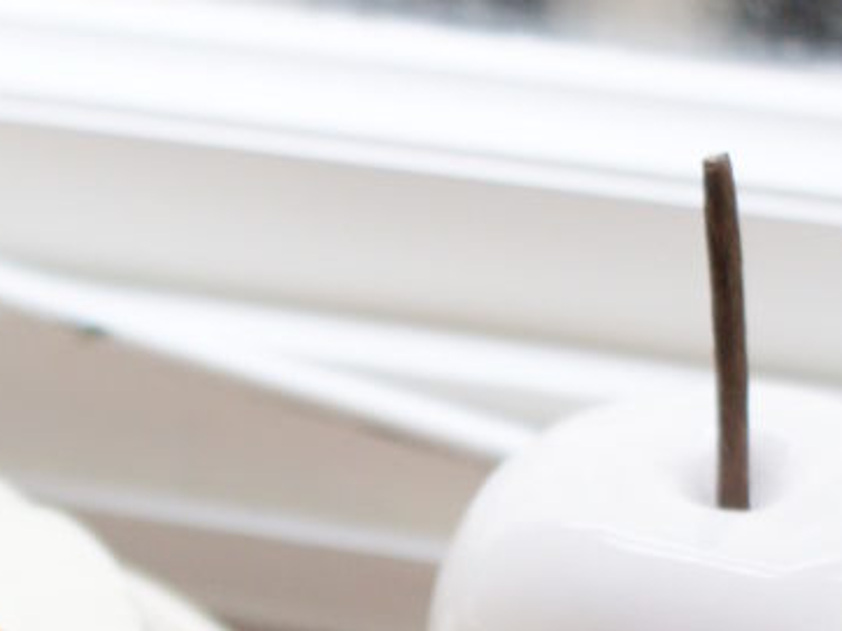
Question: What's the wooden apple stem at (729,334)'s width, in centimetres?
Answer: 0.6

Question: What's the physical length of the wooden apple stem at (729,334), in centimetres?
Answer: 6.9

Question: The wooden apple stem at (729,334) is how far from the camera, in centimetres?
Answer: 77.3

